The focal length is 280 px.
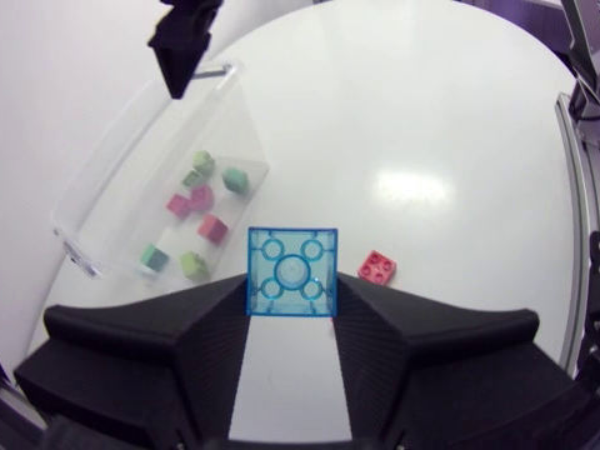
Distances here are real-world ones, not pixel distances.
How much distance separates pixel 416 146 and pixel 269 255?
1.130 ft

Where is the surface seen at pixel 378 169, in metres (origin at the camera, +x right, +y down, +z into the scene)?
(0.107, -0.074, 0.370)

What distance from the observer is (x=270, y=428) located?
0.253 m

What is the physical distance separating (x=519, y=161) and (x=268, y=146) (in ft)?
1.301

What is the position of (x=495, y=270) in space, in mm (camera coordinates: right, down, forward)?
(221, 56, 263)

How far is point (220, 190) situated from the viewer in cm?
33.4

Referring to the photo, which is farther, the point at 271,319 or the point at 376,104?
the point at 376,104

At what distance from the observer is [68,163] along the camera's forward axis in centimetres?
46.5

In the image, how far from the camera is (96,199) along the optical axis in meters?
0.318

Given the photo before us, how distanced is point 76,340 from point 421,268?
31.3cm

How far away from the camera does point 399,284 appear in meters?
0.294

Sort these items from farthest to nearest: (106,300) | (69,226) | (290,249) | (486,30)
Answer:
(486,30) → (106,300) → (69,226) → (290,249)

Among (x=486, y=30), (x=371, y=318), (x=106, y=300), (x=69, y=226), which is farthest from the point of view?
(x=486, y=30)

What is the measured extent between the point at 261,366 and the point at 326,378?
0.075m

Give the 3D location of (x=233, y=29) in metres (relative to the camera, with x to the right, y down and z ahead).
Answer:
(-0.220, -0.648, 0.761)

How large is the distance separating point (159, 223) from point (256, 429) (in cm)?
24.9

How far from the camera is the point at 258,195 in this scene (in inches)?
16.07

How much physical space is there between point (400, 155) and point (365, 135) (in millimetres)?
67

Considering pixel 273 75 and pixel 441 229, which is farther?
pixel 273 75

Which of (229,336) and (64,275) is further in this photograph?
(64,275)

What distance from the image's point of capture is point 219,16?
69.2 cm

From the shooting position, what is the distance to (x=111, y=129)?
317mm

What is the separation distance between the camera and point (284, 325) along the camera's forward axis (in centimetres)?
30.8
